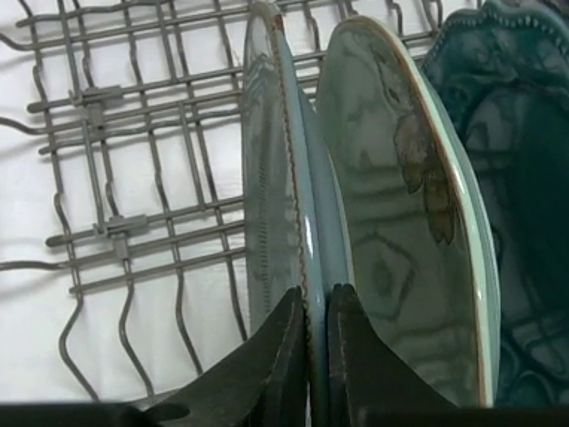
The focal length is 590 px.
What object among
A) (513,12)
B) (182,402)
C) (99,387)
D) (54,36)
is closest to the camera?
(182,402)

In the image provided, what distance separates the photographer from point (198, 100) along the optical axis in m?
0.380

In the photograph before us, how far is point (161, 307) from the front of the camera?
0.350 meters

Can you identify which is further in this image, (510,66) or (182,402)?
(510,66)

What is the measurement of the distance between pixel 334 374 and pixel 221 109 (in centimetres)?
30.8

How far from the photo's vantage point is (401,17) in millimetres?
400

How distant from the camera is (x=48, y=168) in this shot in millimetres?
373

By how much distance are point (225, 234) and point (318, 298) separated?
0.238 metres

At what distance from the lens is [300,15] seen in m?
0.399

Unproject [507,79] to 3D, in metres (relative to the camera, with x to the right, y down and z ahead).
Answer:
(0.089, -0.054, 0.228)

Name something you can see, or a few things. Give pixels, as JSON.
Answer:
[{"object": "plates", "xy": [392, 203]}]

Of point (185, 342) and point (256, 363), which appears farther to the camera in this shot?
point (185, 342)

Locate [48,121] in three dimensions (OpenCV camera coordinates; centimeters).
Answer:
(-14.5, -5.7, 37.9)

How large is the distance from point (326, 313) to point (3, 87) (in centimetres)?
33.5

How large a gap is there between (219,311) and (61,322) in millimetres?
90

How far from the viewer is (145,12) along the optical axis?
398 mm

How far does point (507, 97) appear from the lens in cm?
23.4

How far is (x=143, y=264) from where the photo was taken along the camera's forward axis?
14.02 inches
